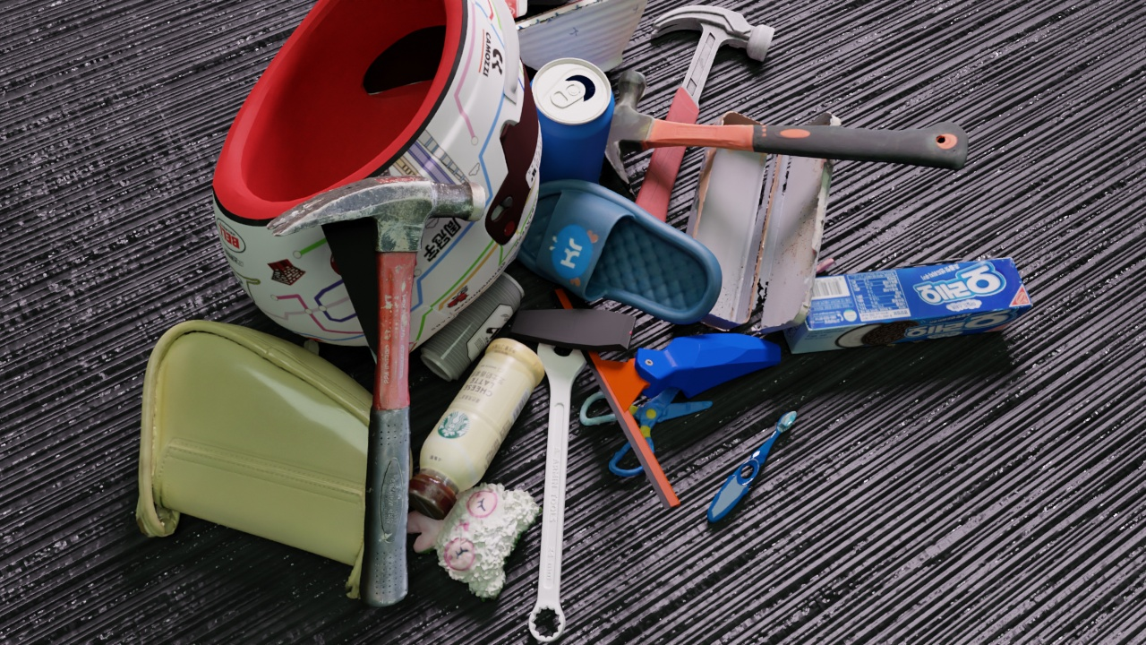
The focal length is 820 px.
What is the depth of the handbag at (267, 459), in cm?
68.3
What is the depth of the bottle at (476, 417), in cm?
69.5
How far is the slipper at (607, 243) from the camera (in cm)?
74.4
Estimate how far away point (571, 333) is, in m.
0.740
